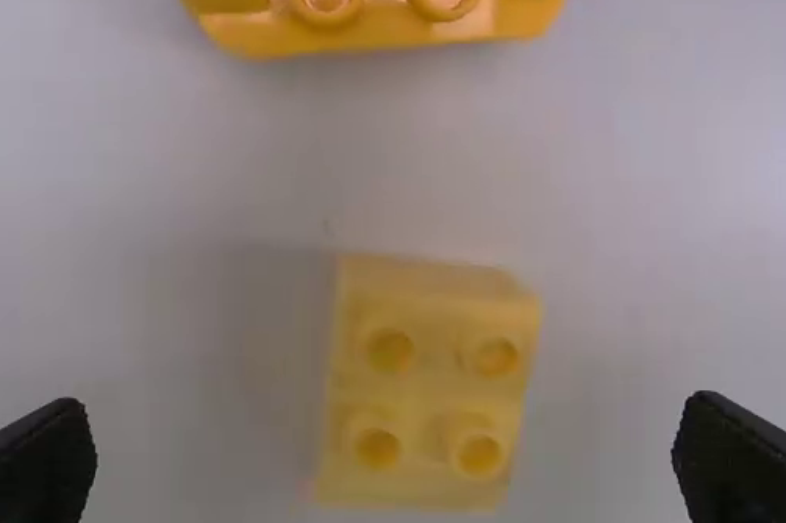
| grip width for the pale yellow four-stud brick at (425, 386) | 3 cm |
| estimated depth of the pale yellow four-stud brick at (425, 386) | 10 cm |
